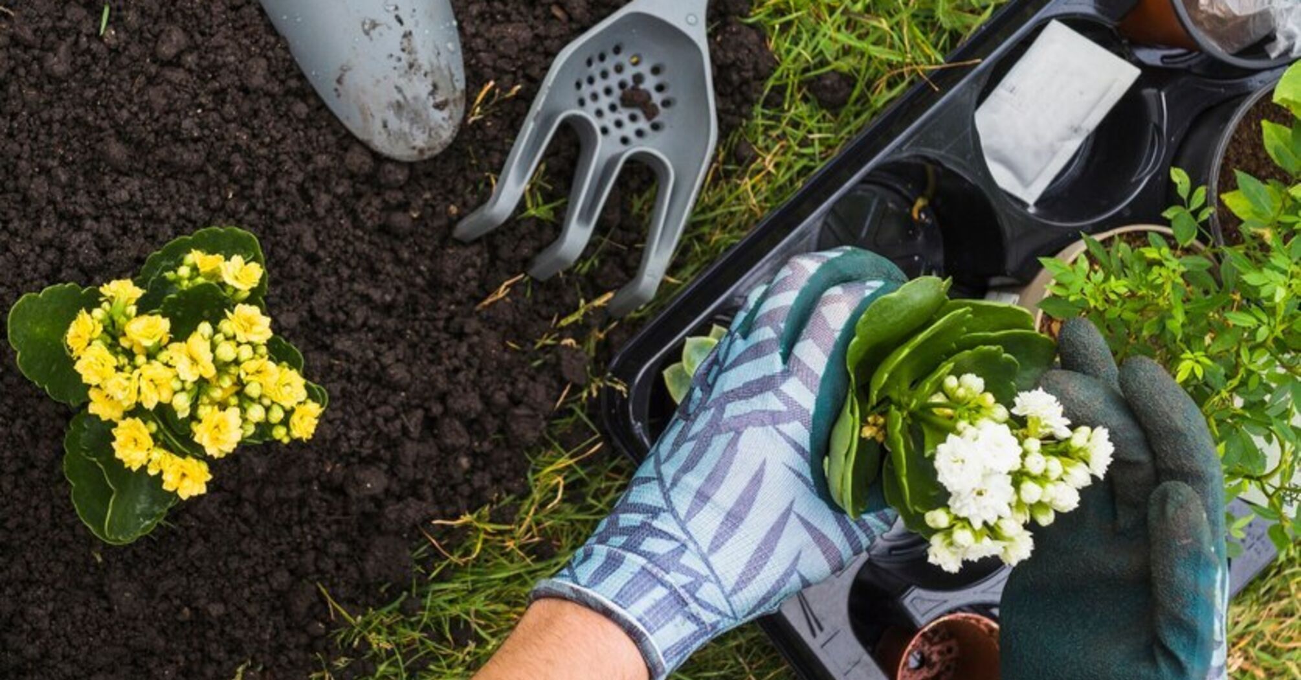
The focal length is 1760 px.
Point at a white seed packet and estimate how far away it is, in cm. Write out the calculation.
Location: (1049, 108)
Edges: (995, 180), (1097, 45)
Size in the image = √((1097 - 995)² + (180 - 45)²) = 169 px
Physical size ≈ 8.5 cm
Distance from the camera = focal length · physical size / size in the image = 1760 · 8.5 / 169 = 88.5 cm
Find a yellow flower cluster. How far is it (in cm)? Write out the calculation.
Location: (189, 375)
Edges: (64, 336), (316, 419)
Size in the image = √((316 - 64)² + (419 - 336)²) = 265 px
Physical size ≈ 10.6 cm
Distance from the camera = focal length · physical size / size in the image = 1760 · 10.6 / 265 = 70.4 cm
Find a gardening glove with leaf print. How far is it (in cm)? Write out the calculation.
Location: (740, 472)
Edges: (643, 655), (861, 253)
Size in the image = √((861 - 643)² + (655 - 253)²) = 457 px
Physical size ≈ 19.8 cm
Distance from the camera = focal length · physical size / size in the image = 1760 · 19.8 / 457 = 76.3 cm
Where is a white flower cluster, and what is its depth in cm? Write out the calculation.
Location: (1006, 471)
Edges: (936, 564), (1058, 403)
Size in the image = √((1058 - 936)² + (564 - 403)²) = 202 px
Physical size ≈ 7.5 cm
Distance from the camera = focal length · physical size / size in the image = 1760 · 7.5 / 202 = 65.3 cm
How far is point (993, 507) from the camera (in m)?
0.64
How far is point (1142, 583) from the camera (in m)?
0.72
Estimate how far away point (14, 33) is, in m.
0.79
